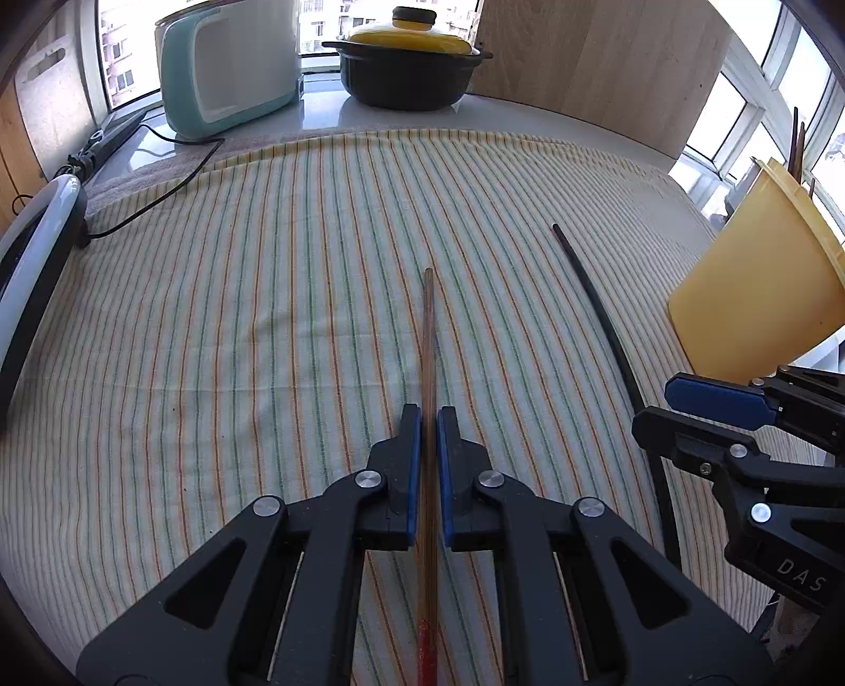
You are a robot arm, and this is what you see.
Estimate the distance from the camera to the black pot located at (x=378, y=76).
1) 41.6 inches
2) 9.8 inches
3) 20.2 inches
2)

